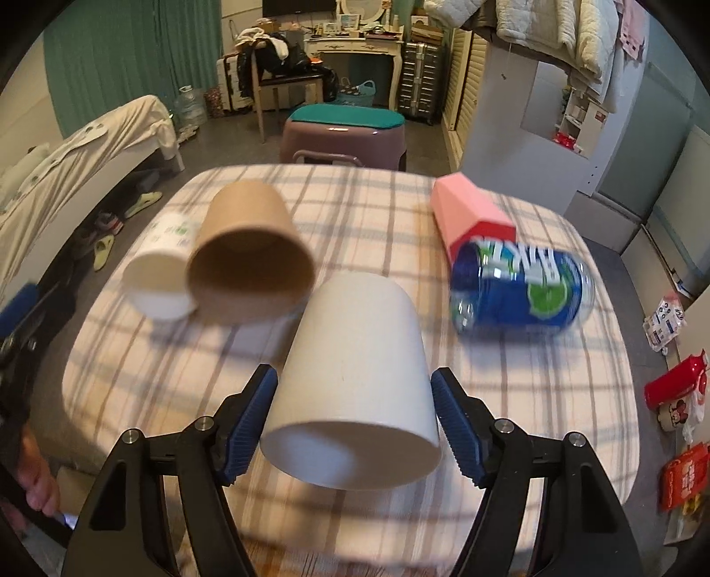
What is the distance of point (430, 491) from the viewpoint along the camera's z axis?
0.134 m

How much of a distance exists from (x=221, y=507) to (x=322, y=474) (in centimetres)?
5.8

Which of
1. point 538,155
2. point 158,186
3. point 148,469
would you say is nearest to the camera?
point 148,469

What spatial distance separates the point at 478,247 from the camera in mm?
165

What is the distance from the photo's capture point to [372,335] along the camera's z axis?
107 millimetres

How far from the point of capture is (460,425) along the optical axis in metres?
0.078

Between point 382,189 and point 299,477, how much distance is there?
302 mm

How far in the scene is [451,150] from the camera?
1.396m

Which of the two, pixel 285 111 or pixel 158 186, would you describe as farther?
pixel 285 111

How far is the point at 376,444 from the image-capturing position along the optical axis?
0.078 meters

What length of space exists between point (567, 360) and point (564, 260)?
0.092 metres

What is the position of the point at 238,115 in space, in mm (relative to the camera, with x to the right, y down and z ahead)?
(-1148, -1801, 2072)

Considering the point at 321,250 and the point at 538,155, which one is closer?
the point at 321,250

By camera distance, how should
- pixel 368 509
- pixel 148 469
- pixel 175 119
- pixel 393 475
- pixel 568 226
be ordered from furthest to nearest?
pixel 175 119
pixel 568 226
pixel 368 509
pixel 393 475
pixel 148 469

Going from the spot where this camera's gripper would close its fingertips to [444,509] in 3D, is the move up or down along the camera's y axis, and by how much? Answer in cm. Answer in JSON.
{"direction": "down", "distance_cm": 9.5}

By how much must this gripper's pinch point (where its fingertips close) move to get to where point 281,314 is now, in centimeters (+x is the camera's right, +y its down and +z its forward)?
(-5.7, -2.5, 7.5)

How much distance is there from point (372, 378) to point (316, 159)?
2.219 ft

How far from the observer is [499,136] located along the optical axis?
0.870 meters

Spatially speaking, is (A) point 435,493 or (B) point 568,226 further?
(B) point 568,226

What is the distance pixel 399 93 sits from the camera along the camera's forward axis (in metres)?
1.706

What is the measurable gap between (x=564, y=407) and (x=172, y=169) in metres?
2.063

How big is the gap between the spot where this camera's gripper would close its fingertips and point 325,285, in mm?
51

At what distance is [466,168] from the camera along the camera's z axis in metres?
1.044

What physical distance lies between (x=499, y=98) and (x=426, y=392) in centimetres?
116.8

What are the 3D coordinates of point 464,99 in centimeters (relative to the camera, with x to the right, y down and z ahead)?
(70.1, -126.7, 129.8)

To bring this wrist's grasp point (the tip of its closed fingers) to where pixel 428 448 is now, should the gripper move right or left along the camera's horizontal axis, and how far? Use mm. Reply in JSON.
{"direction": "right", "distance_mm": 23}

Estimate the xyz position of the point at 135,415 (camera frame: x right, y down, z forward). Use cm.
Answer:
(-17.2, 9.2, 14.8)
